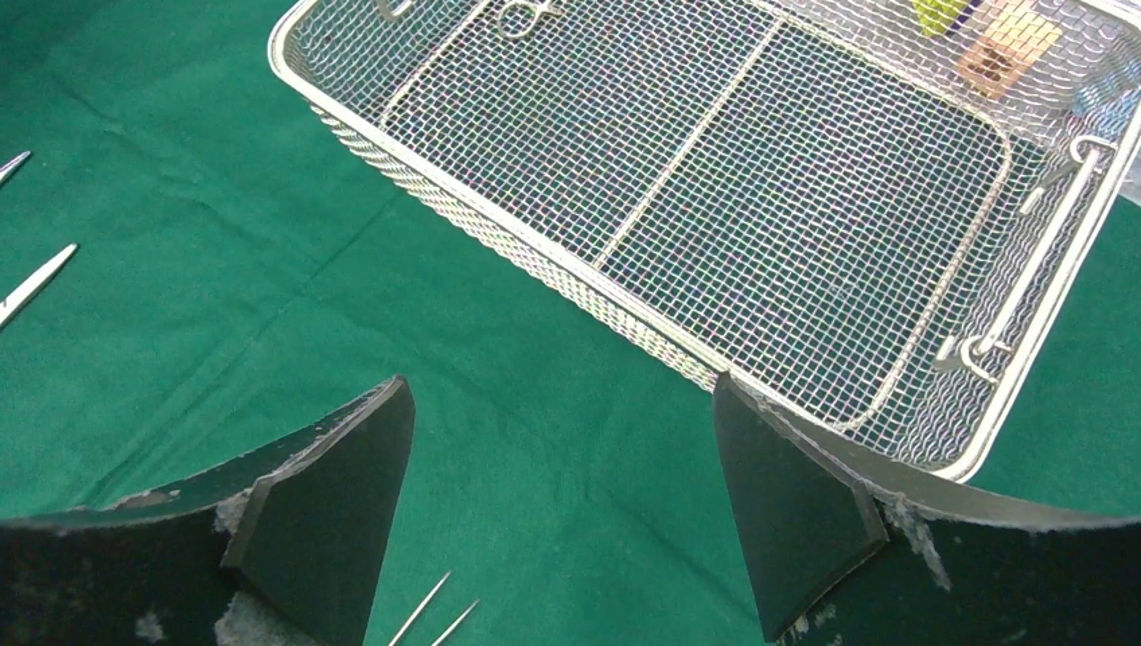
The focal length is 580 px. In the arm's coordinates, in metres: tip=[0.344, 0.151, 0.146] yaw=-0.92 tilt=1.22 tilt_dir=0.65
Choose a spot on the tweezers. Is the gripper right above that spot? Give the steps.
Tweezers: pixel (417, 611)
Where the gripper would land: (565, 452)
Gap right in the picture ≈ -0.066 m
Gap up in the picture ≈ -0.070 m
Picture right, in the arm's axes = (cos(yaw), sin(yaw)) = (cos(-0.92), sin(-0.92)) = (0.606, -0.796)
Picture up, in the arm's axes = (-sin(yaw), cos(yaw)) = (0.796, 0.606)
Move = gap right × picture right + gap up × picture up = -0.066 × (0.606, -0.796) + (-0.070) × (0.796, 0.606) = (-0.096, 0.010) m
Target = tip + move = (0.344, 0.151) + (-0.096, 0.010) = (0.248, 0.161) m
Length of the move = √((-0.096)² + 0.010²) = 0.097 m
Lined up (within 0.02 m)? 0.097 ≥ 0.02, so no
